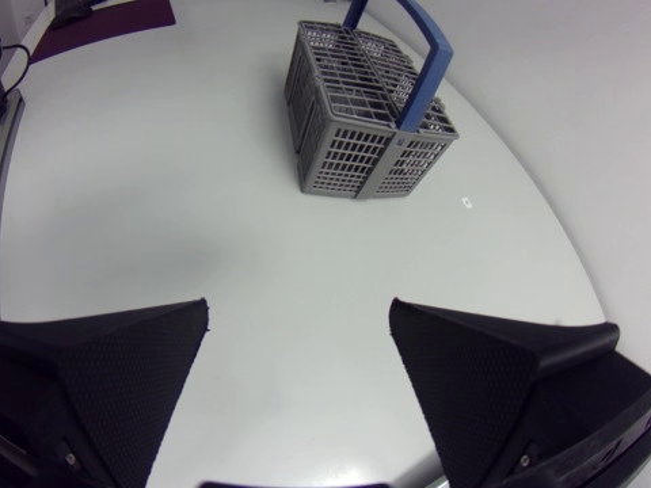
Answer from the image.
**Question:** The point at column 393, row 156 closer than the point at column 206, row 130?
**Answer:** yes

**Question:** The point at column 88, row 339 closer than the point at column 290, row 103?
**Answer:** yes

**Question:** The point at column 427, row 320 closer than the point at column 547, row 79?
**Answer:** yes

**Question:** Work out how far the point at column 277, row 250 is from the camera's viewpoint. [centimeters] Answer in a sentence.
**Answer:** The point at column 277, row 250 sits 30.6 cm from the camera.

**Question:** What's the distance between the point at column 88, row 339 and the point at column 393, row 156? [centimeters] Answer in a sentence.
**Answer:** Taking depth into account, the point at column 88, row 339 and the point at column 393, row 156 are 29.9 cm apart.

